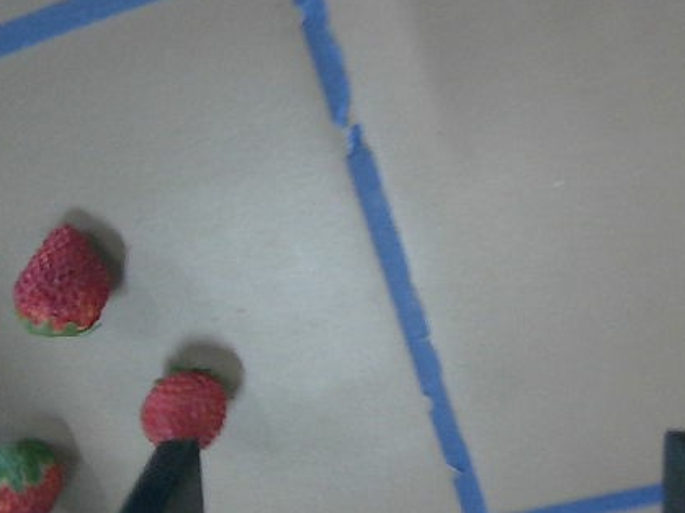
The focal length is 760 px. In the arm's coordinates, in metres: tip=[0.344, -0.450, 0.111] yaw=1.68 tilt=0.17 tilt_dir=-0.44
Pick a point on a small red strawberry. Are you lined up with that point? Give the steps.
Small red strawberry: at (61, 291)
Going straight down, the gripper lands at: (435, 263)
Offset right in the picture ≈ -0.125 m
Offset up in the picture ≈ 0.000 m
Picture right, in the arm's axes = (cos(yaw), sin(yaw)) = (cos(1.68), sin(1.68)) = (-0.109, 0.994)
Picture up, in the arm's axes = (-sin(yaw), cos(yaw)) = (-0.994, -0.109)
Move = offset right × picture right + offset up × picture up = -0.125 × (-0.109, 0.994) + 0.000 × (-0.994, -0.109) = (0.014, -0.124) m
Goal = tip + move = (0.344, -0.450) + (0.014, -0.124) = (0.358, -0.574) m
Distance to move = √(0.014² + (-0.124)²) = 0.125 m
Lined up (within 0.02 m)? 0.125 ≥ 0.02, so no
